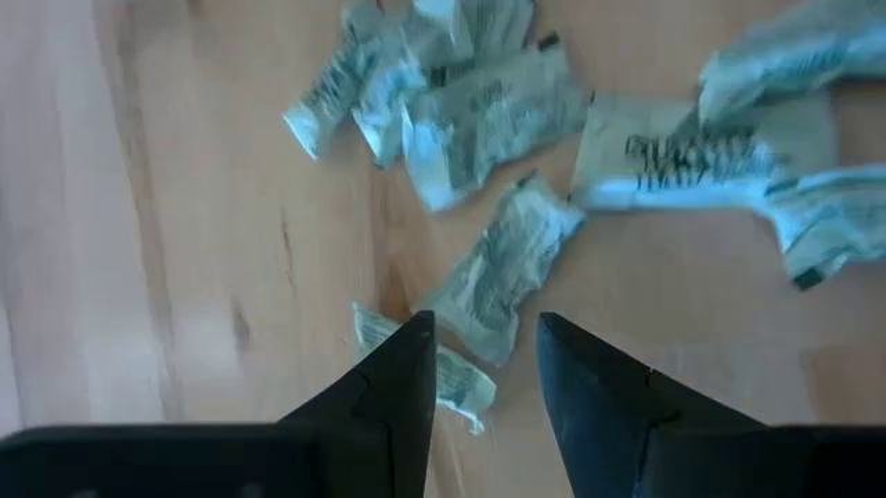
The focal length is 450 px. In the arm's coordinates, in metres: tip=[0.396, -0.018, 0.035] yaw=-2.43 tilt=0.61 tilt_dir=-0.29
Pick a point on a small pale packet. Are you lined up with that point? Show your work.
Small pale packet: at (825, 208)
Going straight down, the gripper lands at: (509, 329)
Gap right in the image ≈ 0.075 m
Gap up in the image ≈ 0.027 m
Image right, in the arm's axes = (cos(yaw), sin(yaw)) = (cos(-2.43), sin(-2.43)) = (-0.757, -0.653)
Image up, in the arm's axes = (-sin(yaw), cos(yaw)) = (0.653, -0.757)
Move = gap right × image right + gap up × image up = 0.075 × (-0.757, -0.653) + 0.027 × (0.653, -0.757) = (-0.039, -0.069) m
Goal = tip + move = (0.396, -0.018) + (-0.039, -0.069) = (0.357, -0.087) m
Length of the move = √((-0.039)² + (-0.069)²) = 0.079 m
Lined up (within 0.02 m)? 0.079 ≥ 0.02, so no
